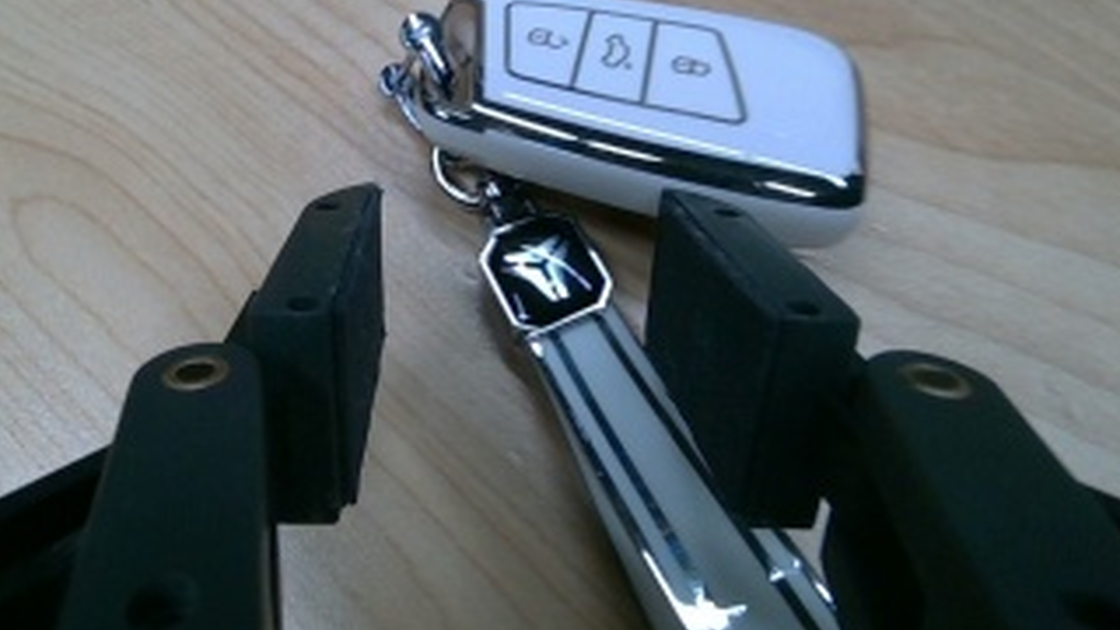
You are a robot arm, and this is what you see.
The longest measurement of the car key fob at (610, 96) is around 0.07m.
